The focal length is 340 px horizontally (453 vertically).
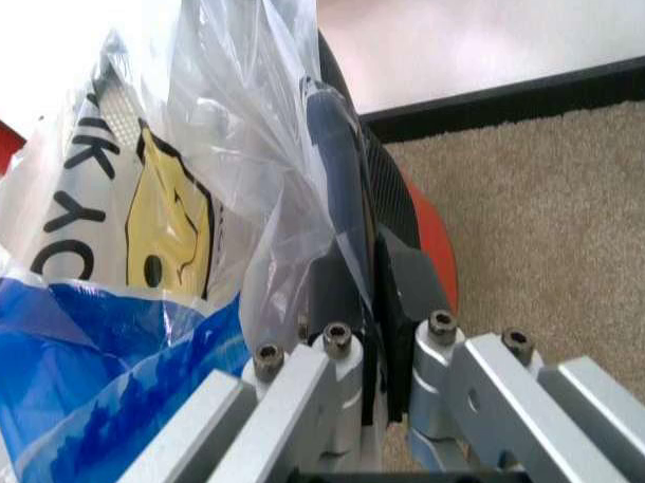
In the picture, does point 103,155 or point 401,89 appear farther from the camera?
point 401,89

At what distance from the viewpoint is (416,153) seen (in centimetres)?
51.1

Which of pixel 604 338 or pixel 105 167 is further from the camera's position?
pixel 604 338

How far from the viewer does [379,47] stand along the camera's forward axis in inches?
16.62

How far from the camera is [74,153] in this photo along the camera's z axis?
0.17m

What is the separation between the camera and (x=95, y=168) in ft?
0.58

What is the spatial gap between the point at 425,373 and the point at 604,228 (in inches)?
16.11

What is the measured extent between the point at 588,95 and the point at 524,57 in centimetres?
9.4

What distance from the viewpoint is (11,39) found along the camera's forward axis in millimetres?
531

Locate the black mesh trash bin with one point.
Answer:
(397, 199)

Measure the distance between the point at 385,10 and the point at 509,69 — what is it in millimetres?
161

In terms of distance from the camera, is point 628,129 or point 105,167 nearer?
point 105,167

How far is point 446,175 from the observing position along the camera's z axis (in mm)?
480

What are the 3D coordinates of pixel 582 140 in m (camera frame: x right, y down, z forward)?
(0.320, -0.094, 0.417)

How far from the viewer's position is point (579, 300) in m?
0.37

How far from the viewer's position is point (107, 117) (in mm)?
183

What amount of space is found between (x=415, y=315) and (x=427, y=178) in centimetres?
42.4

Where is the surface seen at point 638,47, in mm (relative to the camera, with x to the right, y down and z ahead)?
(338, -156, 363)
